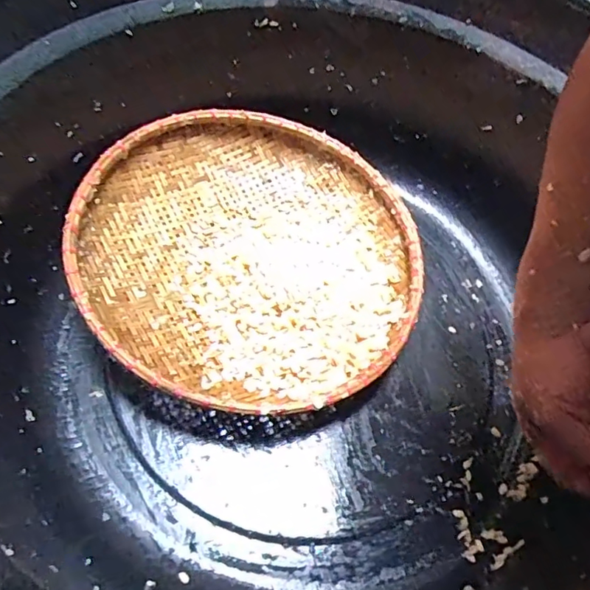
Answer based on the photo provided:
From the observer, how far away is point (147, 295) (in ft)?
1.733

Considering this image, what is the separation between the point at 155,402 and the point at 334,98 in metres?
0.409

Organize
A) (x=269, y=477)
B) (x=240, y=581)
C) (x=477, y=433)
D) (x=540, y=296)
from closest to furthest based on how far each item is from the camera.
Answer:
(x=540, y=296) < (x=240, y=581) < (x=269, y=477) < (x=477, y=433)

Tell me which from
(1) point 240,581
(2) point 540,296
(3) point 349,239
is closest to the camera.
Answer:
(2) point 540,296

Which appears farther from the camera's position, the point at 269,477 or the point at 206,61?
the point at 206,61

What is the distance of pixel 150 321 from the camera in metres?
0.511

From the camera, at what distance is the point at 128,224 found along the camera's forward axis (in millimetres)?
555

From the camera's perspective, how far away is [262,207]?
24.46 inches

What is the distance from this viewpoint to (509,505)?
0.472m

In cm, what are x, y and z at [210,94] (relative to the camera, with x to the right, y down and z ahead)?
(-9.5, -22.6, 57.9)

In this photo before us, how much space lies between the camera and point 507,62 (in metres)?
0.530

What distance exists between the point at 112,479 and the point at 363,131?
1.597ft

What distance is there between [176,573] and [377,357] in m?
0.257

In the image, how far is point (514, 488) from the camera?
1.574 ft

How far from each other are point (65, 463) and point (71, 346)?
0.115 meters

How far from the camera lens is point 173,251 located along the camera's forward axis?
0.566 m

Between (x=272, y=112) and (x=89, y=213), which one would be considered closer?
(x=89, y=213)

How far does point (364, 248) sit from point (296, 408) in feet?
0.752

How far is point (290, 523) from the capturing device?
44.6 centimetres

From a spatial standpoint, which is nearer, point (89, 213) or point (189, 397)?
point (189, 397)

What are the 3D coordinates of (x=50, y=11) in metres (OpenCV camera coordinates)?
(-0.205, -0.238, 0.431)

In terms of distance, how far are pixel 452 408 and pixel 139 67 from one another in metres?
0.468

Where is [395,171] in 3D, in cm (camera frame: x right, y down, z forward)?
(13.1, -16.0, 66.7)
